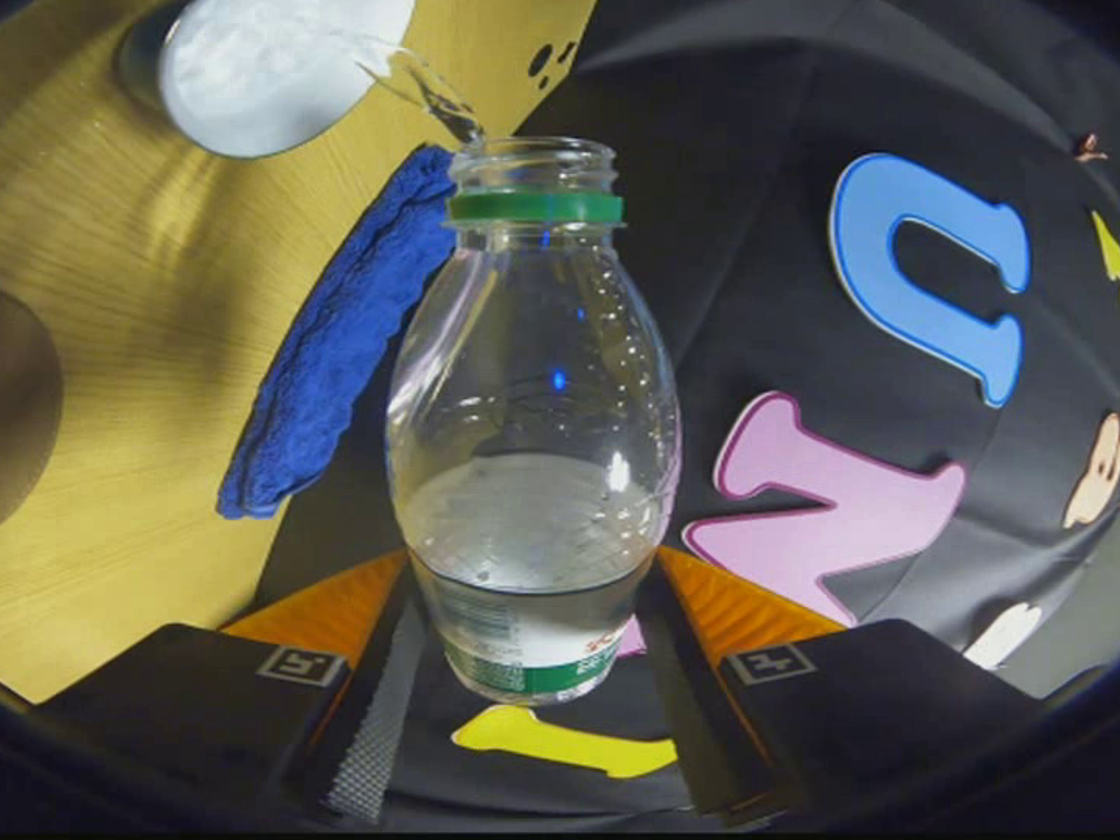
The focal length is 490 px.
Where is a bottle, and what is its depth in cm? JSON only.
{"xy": [532, 433], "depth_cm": 8.6}
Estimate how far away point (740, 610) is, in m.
0.093
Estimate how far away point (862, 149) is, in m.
0.381
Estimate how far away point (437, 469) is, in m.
0.091
